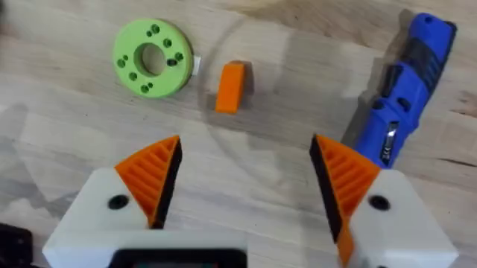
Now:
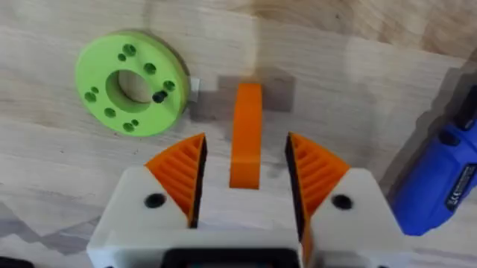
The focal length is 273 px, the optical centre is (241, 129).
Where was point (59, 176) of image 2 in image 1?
[78, 138]
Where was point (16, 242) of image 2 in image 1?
[23, 207]
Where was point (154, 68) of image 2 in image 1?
[170, 42]
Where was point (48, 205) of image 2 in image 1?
[62, 167]
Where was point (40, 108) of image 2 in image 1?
[79, 76]
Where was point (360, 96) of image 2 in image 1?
[315, 76]
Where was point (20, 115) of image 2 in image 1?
[62, 82]
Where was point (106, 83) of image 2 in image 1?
[134, 53]
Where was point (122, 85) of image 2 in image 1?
[144, 61]
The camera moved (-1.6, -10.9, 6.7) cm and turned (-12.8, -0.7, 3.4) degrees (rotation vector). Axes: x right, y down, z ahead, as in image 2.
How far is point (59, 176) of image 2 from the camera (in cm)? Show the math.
In image 1: (78, 138)
Lens distortion: small
With the camera's turn undone = (78, 138) rotated by (12.8, 0.7, -3.4) degrees = (79, 86)
Parallax in y = 86 - 176 = -90 px
Pixels from centre = 86 - 129 = -43 px
Depth = (focal length * move down - pixels from centre * move ahead) / parallax = (273 * (-10.9) - (-43) * 6.7) / (-90) = (-2975.7 - (-288.1)) / (-90) = -2687.6 / (-90) = 29.9 cm
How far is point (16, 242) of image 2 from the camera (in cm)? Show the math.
In image 1: (23, 207)
Lens distortion: small
With the camera's turn undone = (23, 207) rotated by (12.8, 0.7, -3.4) degrees = (40, 155)
Parallax in y = 155 - 242 = -87 px
Pixels from centre = 155 - 129 = 26 px
Depth = (focal length * move down - pixels from centre * move ahead) / parallax = (273 * (-10.9) - 26 * 6.7) / (-87) = (-2975.7 - 174.2) / (-87) = -3149.9 / (-87) = 36.2 cm
